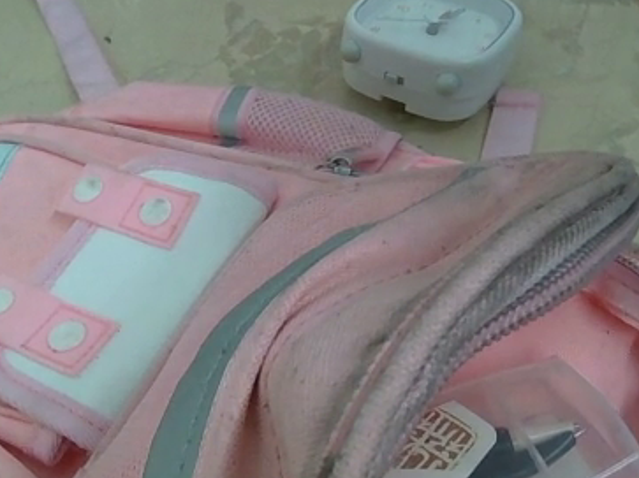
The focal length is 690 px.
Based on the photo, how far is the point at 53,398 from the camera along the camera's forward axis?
0.22 metres

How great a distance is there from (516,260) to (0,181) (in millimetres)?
256

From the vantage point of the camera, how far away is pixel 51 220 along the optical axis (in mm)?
277

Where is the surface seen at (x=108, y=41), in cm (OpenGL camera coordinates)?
(-14.3, 13.4, -47.1)

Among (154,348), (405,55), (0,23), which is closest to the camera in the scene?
(154,348)

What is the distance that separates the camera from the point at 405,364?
8.7 centimetres

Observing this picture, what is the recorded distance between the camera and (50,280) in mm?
252

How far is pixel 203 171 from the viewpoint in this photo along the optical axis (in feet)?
0.97

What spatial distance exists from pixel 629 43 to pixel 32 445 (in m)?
0.41

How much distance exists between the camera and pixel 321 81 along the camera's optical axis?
0.43m

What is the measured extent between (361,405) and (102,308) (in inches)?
7.03

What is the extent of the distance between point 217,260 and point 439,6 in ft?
0.80

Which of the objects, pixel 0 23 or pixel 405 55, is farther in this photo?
pixel 0 23

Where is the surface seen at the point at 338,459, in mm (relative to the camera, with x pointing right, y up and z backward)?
(2, -25, -78)

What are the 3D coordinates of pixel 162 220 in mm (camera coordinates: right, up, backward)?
(-61, 7, -268)

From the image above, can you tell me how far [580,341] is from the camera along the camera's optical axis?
191 millimetres

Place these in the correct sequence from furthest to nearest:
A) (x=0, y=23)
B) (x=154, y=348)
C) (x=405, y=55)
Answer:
1. (x=0, y=23)
2. (x=405, y=55)
3. (x=154, y=348)

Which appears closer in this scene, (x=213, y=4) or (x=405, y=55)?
(x=405, y=55)

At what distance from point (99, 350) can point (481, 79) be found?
253 mm

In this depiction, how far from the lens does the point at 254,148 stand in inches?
12.81

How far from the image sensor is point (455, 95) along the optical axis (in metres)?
0.38

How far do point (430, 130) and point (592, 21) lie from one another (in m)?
0.15

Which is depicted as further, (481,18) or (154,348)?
(481,18)
